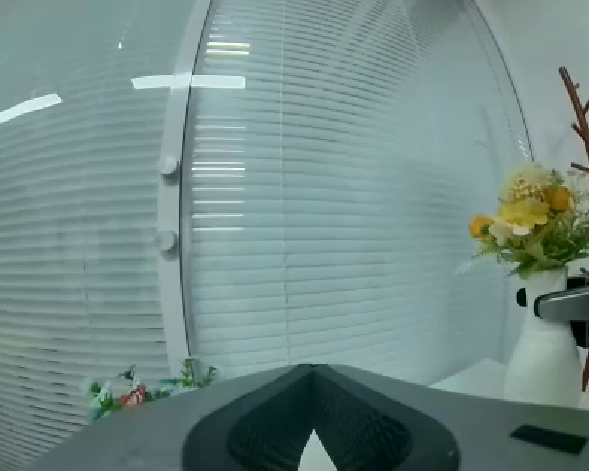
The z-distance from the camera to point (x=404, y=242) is 40 centimetres.
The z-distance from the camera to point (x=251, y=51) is 35 centimetres.
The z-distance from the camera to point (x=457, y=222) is 43 centimetres.
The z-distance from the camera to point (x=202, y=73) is 33 centimetres.
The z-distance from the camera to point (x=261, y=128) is 35 centimetres.
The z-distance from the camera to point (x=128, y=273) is 30 centimetres.
